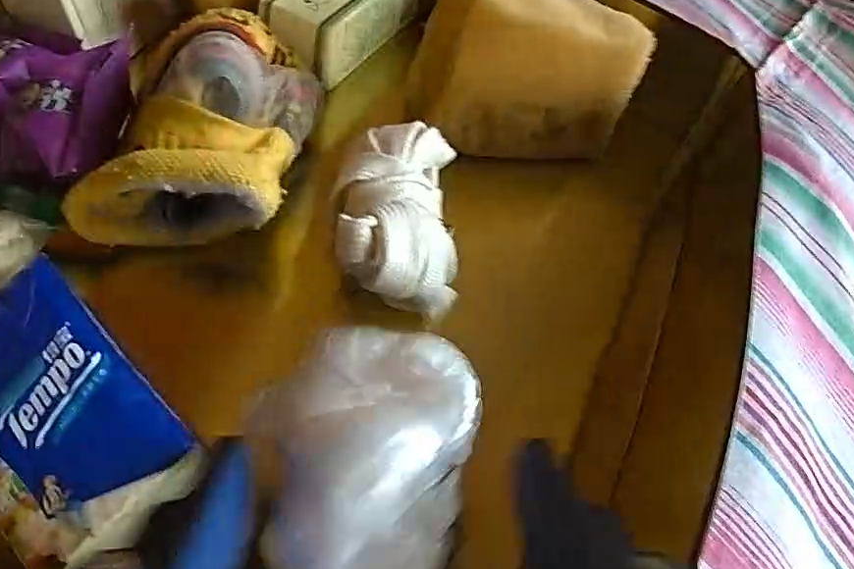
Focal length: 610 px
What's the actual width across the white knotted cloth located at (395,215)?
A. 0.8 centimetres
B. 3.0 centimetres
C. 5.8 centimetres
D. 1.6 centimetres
B.

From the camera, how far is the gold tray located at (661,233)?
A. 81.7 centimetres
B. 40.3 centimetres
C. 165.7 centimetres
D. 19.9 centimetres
D.

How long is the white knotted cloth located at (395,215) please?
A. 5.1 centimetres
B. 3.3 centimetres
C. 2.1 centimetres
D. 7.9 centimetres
A.

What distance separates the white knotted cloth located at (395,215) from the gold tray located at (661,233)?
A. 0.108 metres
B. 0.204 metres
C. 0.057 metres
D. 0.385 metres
A.

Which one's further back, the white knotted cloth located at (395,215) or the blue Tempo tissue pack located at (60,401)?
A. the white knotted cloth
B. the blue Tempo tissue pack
A.

